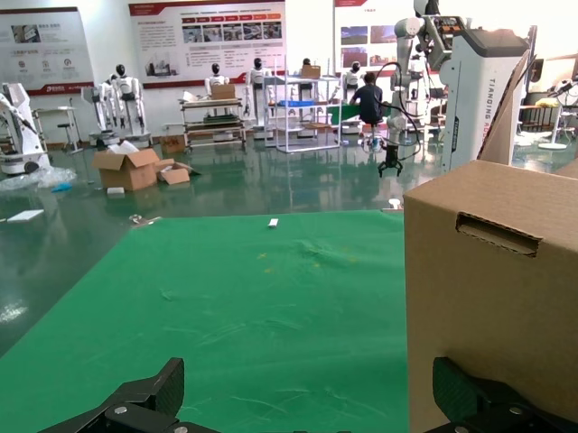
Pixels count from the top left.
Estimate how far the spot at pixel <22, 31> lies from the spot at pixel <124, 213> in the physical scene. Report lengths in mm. I get 4498 millimeters.
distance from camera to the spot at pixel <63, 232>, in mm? The depth is 2848 millimeters.
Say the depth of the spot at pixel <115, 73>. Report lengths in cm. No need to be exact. The camera is 575 centimeters from the spot at pixel <115, 73>.
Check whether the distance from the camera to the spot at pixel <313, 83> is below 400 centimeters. no
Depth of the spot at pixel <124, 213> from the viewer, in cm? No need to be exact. 314 centimeters.
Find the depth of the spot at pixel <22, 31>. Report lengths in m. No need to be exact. The depth is 5.43 meters.
